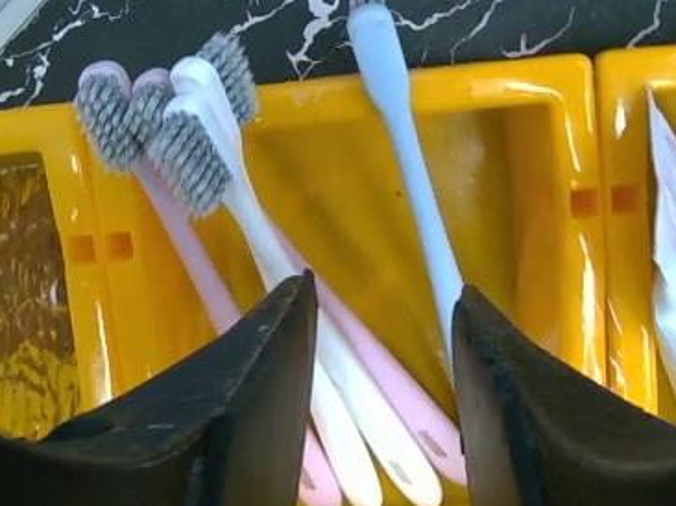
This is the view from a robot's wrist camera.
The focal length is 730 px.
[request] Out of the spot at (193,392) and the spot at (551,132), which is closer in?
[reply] spot at (193,392)
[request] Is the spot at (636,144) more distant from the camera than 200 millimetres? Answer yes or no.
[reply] No.
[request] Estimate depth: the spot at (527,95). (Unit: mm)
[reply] 162
